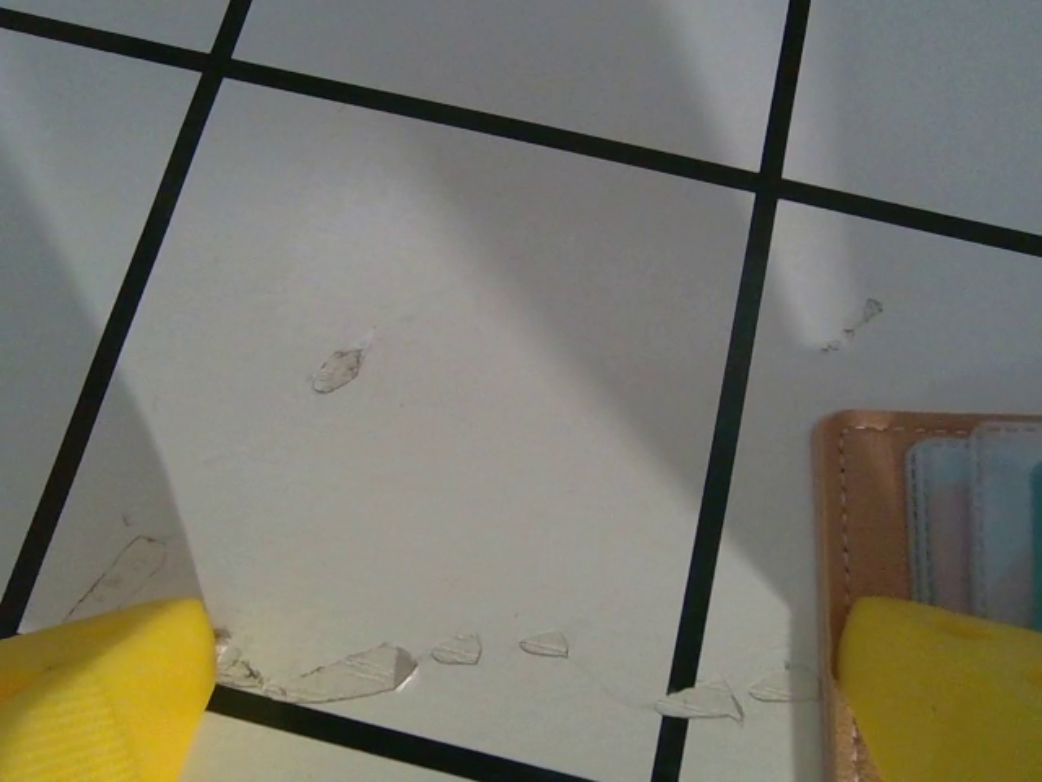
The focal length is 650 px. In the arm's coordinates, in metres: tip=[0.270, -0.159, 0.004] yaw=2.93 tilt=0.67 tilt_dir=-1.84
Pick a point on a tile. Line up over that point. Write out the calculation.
Tile: pixel (671, 74)
Where the gripper would land: (526, 626)
Error right in the picture ≈ 0.026 m
Error up in the picture ≈ 0.094 m
Picture right, in the arm's axes = (cos(yaw), sin(yaw)) = (cos(2.93), sin(2.93)) = (-0.978, 0.210)
Picture up, in the arm's axes = (-sin(yaw), cos(yaw)) = (-0.210, -0.978)
Move = error right * picture right + error up * picture up = 0.026 * (-0.978, 0.210) + 0.094 * (-0.210, -0.978) = (-0.045, -0.086) m
New position = tip + move = (0.270, -0.159) + (-0.045, -0.086) = (0.225, -0.245) m
Distance to move = sqrt((-0.045)^2 + (-0.086)^2) = 0.097 m
Lined up before moving (within 0.02 m)? 0.097 >= 0.02, so no
